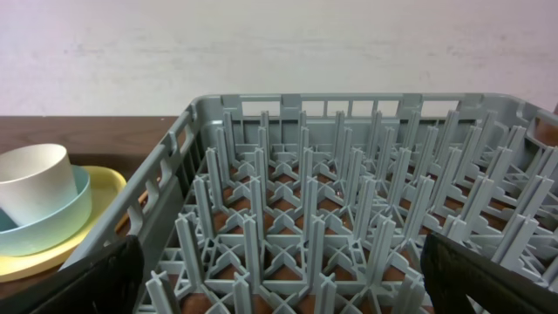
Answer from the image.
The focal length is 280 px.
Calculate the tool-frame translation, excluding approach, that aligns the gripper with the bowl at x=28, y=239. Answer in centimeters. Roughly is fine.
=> left 25 cm; down 12 cm
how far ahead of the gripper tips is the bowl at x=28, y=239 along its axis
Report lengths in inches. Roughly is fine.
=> approx. 6 in
